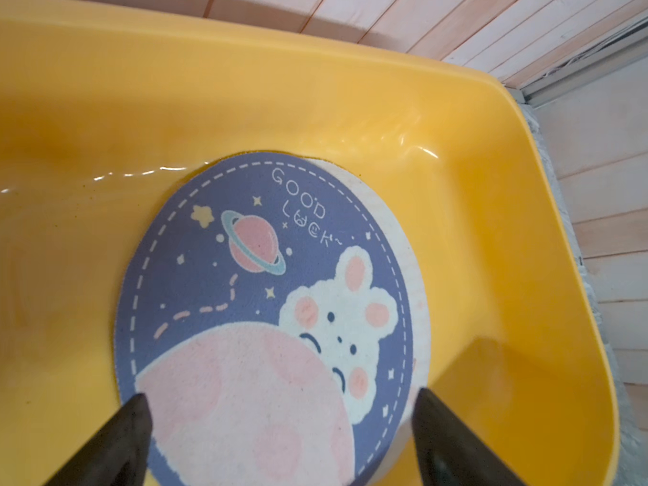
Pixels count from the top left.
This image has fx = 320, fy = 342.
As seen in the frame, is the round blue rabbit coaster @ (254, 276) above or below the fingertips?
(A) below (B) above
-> B
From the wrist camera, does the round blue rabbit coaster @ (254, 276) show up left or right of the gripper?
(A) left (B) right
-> A
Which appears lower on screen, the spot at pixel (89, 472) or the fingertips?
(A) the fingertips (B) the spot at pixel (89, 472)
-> B
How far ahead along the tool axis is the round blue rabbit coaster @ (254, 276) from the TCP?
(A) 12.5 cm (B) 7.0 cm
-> B
